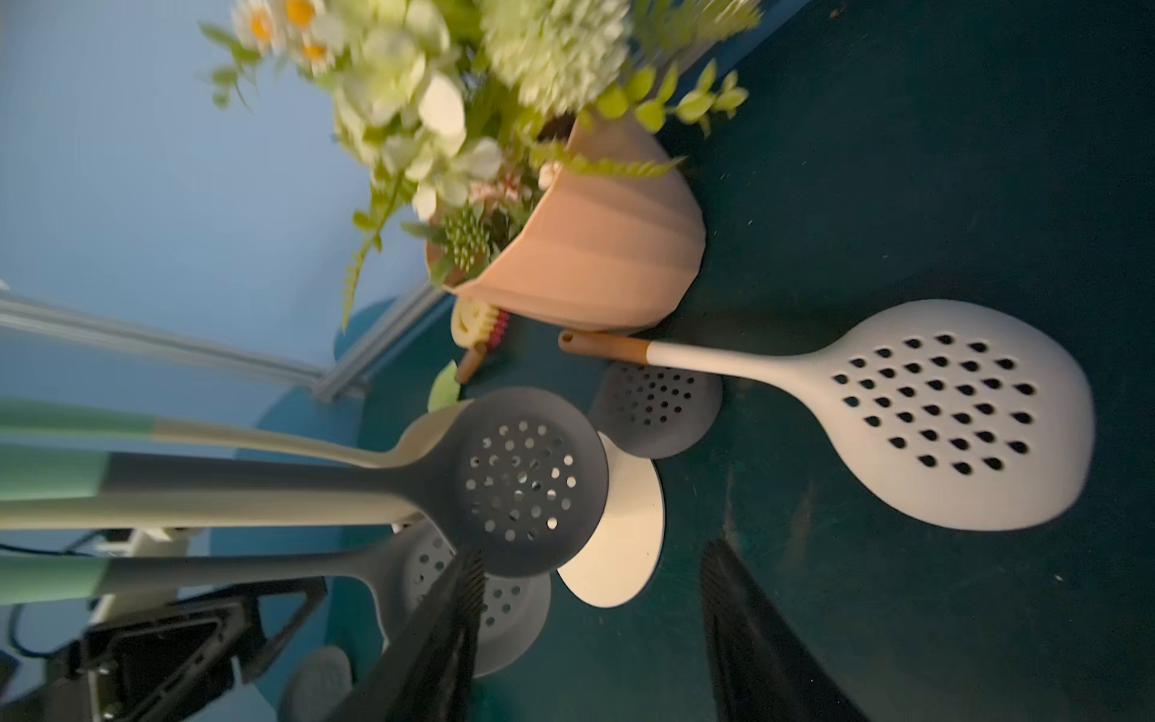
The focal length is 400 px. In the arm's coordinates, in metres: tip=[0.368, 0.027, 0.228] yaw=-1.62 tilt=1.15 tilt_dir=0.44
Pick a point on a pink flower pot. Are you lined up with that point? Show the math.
Pink flower pot: at (599, 264)
Spot straight below the gripper: (867, 568)
Gap right in the image ≈ -0.085 m
Gap up in the image ≈ 0.177 m
Image right, in the arm's axes = (cos(yaw), sin(yaw)) = (cos(-1.62), sin(-1.62)) = (-0.049, -0.999)
Image up, in the arm's axes = (-sin(yaw), cos(yaw)) = (0.999, -0.049)
Move = gap right × image right + gap up × image up = -0.085 × (-0.049, -0.999) + 0.177 × (0.999, -0.049) = (0.181, 0.076) m
Goal = tip + move = (0.368, 0.027) + (0.181, 0.076) = (0.549, 0.103) m
Length of the move = √(0.181² + 0.076²) = 0.196 m
Lined up (within 0.02 m)? 0.196 ≥ 0.02, so no
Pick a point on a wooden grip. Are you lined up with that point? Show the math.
Wooden grip: at (579, 342)
Spot straight below the gripper: (867, 568)
Gap right in the image ≈ -0.161 m
Gap up in the image ≈ 0.166 m
Image right, in the arm's axes = (cos(yaw), sin(yaw)) = (cos(-1.62), sin(-1.62)) = (-0.049, -0.999)
Image up, in the arm's axes = (-sin(yaw), cos(yaw)) = (0.999, -0.049)
Move = gap right × image right + gap up × image up = -0.161 × (-0.049, -0.999) + 0.166 × (0.999, -0.049) = (0.174, 0.153) m
Goal = tip + move = (0.368, 0.027) + (0.174, 0.153) = (0.542, 0.180) m
Length of the move = √(0.174² + 0.153²) = 0.232 m
Lined up (within 0.02 m)? 0.232 ≥ 0.02, so no
